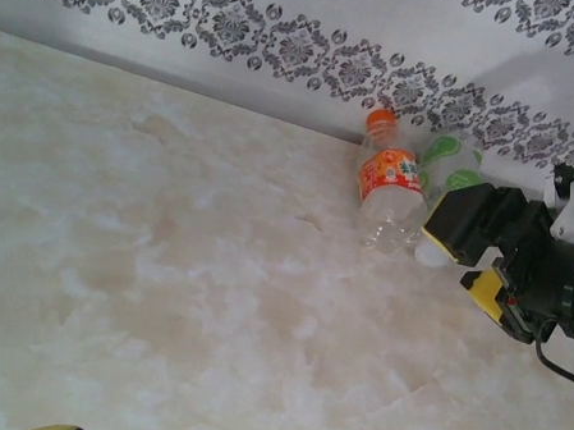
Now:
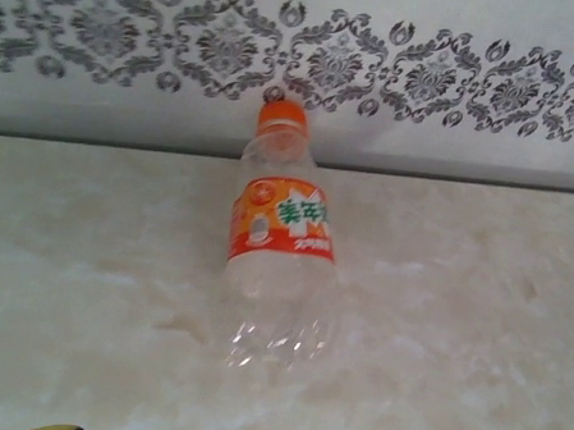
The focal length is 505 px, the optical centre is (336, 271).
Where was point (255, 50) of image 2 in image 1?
[369, 75]
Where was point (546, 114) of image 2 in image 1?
[516, 143]
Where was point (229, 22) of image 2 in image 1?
[362, 58]
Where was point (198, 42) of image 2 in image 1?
[341, 65]
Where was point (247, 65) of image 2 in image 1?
[361, 83]
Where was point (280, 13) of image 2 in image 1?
[390, 58]
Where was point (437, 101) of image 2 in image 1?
[457, 123]
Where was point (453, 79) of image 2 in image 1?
[469, 112]
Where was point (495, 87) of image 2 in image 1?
[490, 121]
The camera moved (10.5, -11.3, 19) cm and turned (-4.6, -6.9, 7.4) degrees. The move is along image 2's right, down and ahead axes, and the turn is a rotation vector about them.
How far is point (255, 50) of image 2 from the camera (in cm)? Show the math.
In image 1: (369, 75)
Lens distortion: small
Corrected for the turn = (369, 75) rotated by (4.6, 6.9, -7.4) degrees = (403, 17)
Disparity in x = 403 − 255 = 148 px
Pixels from centre = 403 − 336 = 67 px
Depth = (focal length × move right − pixels from centre × move ahead) / disparity = (505 × 10.5 − 67 × 19) / 148 = (5302.5 − 1273) / 148 = 4029.5 / 148 = 27.2 cm
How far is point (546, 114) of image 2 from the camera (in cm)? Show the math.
In image 1: (516, 143)
Lens distortion: small
Corrected for the turn = (516, 143) rotated by (4.6, 6.9, -7.4) degrees = (571, 63)
Disparity in y = 63 − 114 = -51 px
Pixels from centre = 63 − 271 = -208 px
Depth = (focal length × move down − pixels from centre × move ahead) / disparity = (505 × (-11.3) − (-208) × 19) / (-51) = (-5706.5 − (-3952)) / (-51) = -1754.5 / (-51) = 34.4 cm
